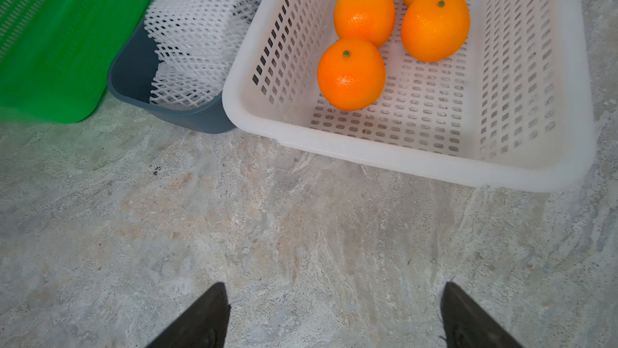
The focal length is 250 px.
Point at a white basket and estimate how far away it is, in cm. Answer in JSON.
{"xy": [407, 156], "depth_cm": 16.8}
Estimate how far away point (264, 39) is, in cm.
22.9
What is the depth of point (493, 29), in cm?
29.0
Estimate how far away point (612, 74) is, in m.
0.284
